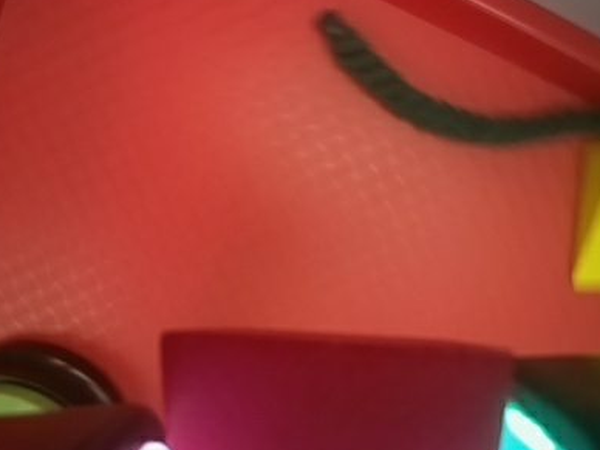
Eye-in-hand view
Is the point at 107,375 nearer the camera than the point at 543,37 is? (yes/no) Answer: no
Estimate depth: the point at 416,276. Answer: 0.206 metres
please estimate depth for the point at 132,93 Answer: 0.194 metres
